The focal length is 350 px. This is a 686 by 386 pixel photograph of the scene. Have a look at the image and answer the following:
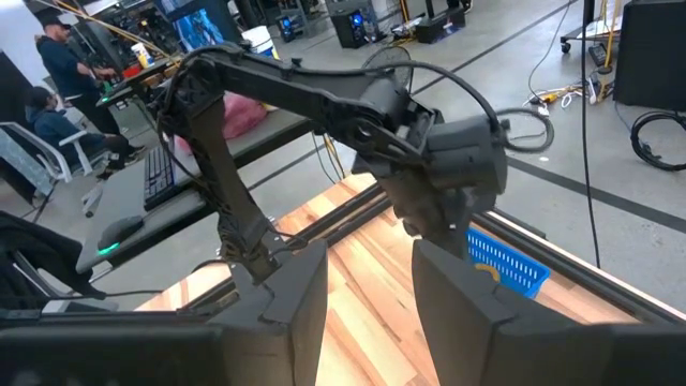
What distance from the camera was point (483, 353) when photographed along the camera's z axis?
0.215 feet

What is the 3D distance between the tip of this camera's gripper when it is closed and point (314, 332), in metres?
0.037

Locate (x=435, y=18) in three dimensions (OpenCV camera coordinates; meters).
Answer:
(1.180, -2.174, 4.260)

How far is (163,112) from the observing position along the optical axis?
0.430 metres

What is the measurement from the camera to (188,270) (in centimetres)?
220.5

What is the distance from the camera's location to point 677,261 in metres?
1.279

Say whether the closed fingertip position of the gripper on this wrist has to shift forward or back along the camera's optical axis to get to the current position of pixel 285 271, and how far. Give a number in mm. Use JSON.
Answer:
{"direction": "back", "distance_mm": 31}

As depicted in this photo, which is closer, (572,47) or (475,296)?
(475,296)

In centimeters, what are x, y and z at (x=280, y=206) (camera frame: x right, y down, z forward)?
(-42.9, 8.2, 249.5)

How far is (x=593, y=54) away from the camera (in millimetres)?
2493

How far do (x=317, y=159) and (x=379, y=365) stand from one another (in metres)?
2.448

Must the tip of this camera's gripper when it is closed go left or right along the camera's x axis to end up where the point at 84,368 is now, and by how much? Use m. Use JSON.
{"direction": "left", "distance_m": 0.037}

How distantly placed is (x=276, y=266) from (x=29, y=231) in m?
1.274

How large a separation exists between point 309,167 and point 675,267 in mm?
2182

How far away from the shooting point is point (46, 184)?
446.0 cm

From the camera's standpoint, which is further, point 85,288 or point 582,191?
point 582,191

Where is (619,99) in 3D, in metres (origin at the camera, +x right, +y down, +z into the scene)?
(1.681, -0.577, 2.069)

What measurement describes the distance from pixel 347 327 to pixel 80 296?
151.4 centimetres

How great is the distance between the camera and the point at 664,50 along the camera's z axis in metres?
1.773

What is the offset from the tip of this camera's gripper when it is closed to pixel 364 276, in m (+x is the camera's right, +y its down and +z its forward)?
(0.034, 0.127, 0.515)

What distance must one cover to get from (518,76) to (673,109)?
1.124 m

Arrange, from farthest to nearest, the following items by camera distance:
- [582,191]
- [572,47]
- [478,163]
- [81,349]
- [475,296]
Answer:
[572,47], [582,191], [478,163], [475,296], [81,349]

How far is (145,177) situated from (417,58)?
3594 millimetres

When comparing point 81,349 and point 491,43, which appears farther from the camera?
point 491,43

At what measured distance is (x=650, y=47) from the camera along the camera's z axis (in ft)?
5.932

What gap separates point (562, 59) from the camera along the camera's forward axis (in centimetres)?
278.5

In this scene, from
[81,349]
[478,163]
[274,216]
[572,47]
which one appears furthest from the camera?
[572,47]
